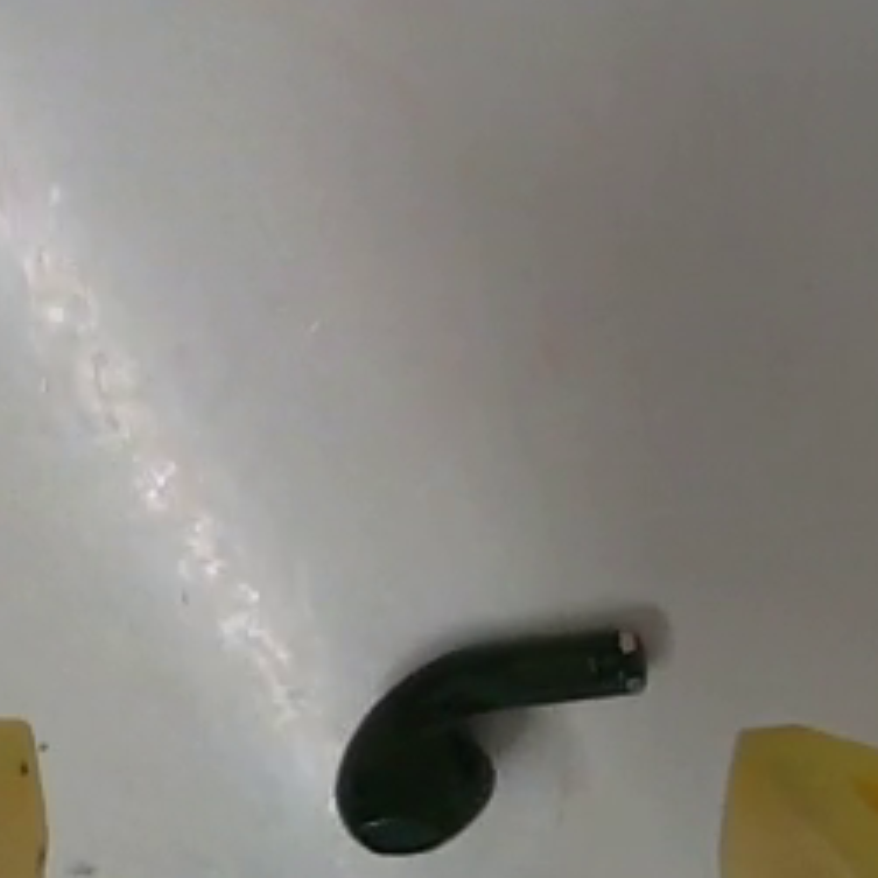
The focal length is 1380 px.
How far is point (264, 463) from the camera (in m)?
0.138
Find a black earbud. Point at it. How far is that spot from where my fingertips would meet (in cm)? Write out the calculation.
Where the fingertips would meet: at (383, 787), depth ≈ 9.4 cm
Black earbud: at (414, 785), depth ≈ 13.2 cm
Ahead = object depth − fingertip depth = 13.2 − 9.4 = 3.8 cm
Right of the fingertips ≈ 0.4 cm
Down from the fingertips ≈ 1.4 cm
Distance = √(ahead² + right² + down²) = √(3.8² + 0.4² + 1.4²) = 4.1 cm
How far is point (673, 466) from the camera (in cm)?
12.8
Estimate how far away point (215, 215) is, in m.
0.134
